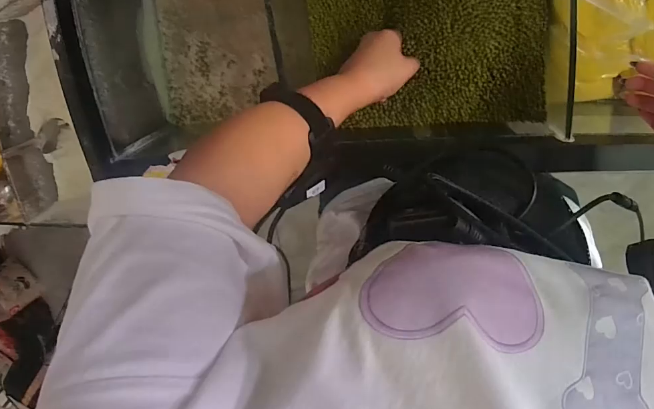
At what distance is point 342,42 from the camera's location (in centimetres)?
46.2

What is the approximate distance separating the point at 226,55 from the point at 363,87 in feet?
0.99

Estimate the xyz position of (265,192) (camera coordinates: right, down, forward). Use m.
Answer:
(-0.047, -0.009, 0.310)

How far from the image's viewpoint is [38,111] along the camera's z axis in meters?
0.64

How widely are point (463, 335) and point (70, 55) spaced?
0.53m

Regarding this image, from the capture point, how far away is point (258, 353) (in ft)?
0.56

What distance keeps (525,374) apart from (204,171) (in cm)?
23.0

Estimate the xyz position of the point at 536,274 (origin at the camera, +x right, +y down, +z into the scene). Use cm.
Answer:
(9.8, 3.4, 17.4)

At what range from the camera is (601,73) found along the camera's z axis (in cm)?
39.8

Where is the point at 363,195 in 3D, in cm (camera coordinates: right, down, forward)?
(4.2, -1.1, 47.0)

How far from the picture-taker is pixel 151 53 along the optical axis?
589 mm

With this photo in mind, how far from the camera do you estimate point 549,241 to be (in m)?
0.27

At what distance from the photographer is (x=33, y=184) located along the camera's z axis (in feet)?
2.19

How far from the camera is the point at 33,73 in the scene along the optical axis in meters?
0.62

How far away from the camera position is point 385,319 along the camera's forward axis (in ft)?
0.52
